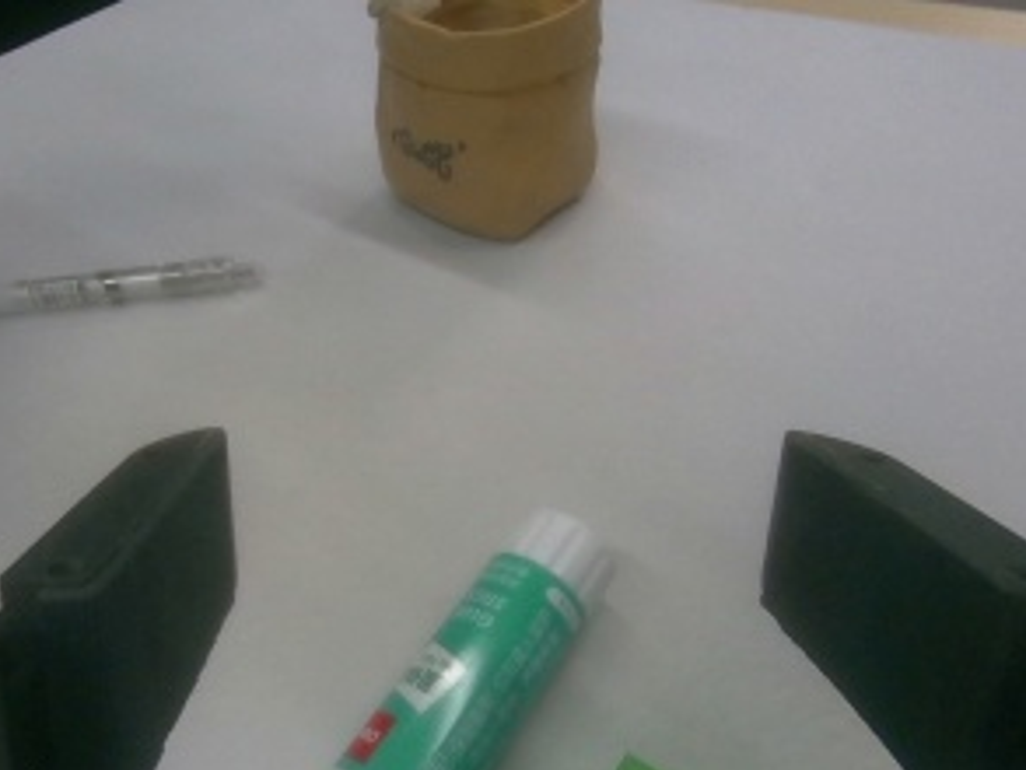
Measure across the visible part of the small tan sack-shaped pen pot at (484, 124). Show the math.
True size ≈ 7.9 cm
Edge pixels: (376, 119), (593, 119)
Size in the image = 593 - 376 = 217 px
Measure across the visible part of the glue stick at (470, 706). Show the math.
True size ≈ 2.3 cm
Edge pixels: (412, 666), (510, 733)
Size in the image = sqrt((510 - 412)^2 + (733 - 666)^2) = 119 px
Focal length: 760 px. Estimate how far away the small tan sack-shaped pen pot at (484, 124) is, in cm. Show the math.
Distance = focal length * true size / size in the image = 760 * 7.9 / 217 = 27.7 cm
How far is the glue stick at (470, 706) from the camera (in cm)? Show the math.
Distance = focal length * true size / size in the image = 760 * 2.3 / 119 = 14.7 cm
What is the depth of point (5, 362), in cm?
27.2
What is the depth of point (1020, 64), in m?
0.332
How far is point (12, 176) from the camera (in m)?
0.370
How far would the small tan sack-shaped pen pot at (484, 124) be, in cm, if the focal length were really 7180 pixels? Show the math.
Distance = focal length * true size / size in the image = 7180 * 7.9 / 217 = 261.4 cm
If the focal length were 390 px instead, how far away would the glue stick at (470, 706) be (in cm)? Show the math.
Distance = focal length * true size / size in the image = 390 * 2.3 / 119 = 7.5 cm
